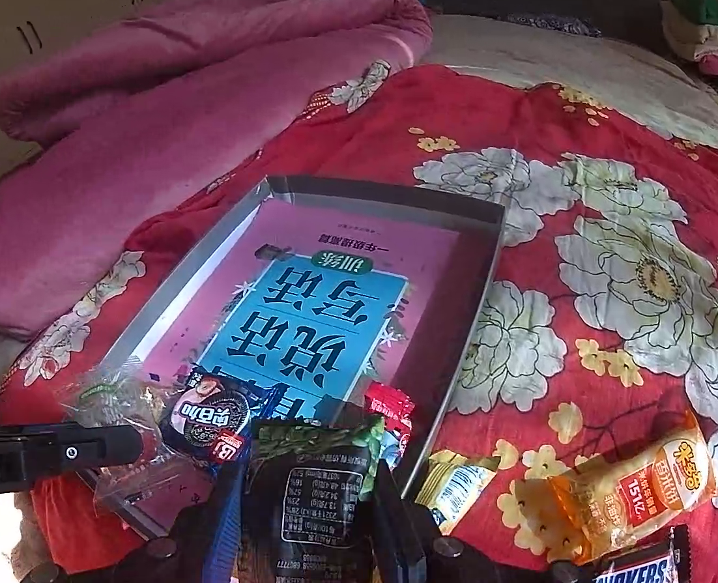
[request] How long would a straight line from the spot at pixel (118, 526) to the spot at pixel (129, 504) be (centimeters)? Tell me briefly.
[reply] Estimated: 2.4 centimetres.
[request] Pick the nearer of the spot at pixel (129, 504) and the spot at pixel (339, 531). Tell me briefly.
[reply] The spot at pixel (339, 531) sits closer.
[request] I want to know how far the spot at pixel (488, 387) is from the camera. Give it in centimeters. Tell me briefly.
[reply] Close to 21.8 centimetres.
[request] camera to the spot at pixel (617, 391) distance pls
Give it in centimeters. Tell me briefly.
[reply] Roughly 19.1 centimetres from the viewpoint.
